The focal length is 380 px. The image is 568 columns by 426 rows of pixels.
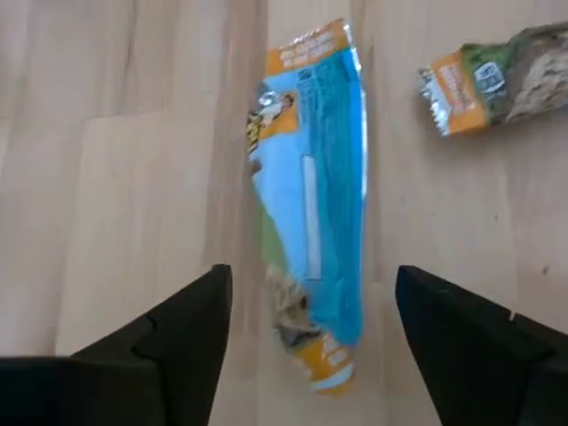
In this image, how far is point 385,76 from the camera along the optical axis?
0.160 meters

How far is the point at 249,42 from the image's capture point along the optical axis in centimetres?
17.8

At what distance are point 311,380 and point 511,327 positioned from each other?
2.75 inches

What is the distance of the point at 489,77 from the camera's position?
0.128 m

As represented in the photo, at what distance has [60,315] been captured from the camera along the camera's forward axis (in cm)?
16.8

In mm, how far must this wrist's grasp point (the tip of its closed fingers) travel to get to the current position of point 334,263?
20

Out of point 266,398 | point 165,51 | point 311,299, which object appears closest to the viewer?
point 311,299

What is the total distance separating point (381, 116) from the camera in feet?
0.514

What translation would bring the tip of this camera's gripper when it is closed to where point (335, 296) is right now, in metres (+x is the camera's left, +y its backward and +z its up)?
(-0.008, -0.014, -0.008)

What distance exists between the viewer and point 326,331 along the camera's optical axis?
0.119 m

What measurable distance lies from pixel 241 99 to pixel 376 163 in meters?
0.067

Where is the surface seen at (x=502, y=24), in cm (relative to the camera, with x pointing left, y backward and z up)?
(-8.8, -15.4, 7.6)

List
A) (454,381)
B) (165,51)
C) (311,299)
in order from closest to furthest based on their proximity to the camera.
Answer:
(454,381) → (311,299) → (165,51)

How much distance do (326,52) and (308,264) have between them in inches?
3.52

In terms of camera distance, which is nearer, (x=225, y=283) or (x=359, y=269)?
(x=225, y=283)

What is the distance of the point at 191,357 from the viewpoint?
0.069 meters

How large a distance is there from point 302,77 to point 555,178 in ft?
0.334

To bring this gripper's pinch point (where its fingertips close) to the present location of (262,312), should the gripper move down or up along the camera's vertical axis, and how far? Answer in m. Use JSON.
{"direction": "down", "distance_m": 0.020}

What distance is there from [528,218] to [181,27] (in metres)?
0.175

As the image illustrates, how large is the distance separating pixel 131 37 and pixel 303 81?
10.2cm

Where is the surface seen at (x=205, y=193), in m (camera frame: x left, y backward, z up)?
(0.034, -0.166, 0.008)

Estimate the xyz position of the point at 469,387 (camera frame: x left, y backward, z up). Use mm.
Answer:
(-36, -73, -34)

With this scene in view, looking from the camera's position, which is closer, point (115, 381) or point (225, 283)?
point (115, 381)

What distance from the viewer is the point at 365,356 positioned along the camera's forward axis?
0.139 m

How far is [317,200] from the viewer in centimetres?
13.5

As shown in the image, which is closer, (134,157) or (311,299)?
(311,299)

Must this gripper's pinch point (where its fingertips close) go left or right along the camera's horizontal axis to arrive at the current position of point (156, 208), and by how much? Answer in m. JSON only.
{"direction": "left", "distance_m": 0.066}
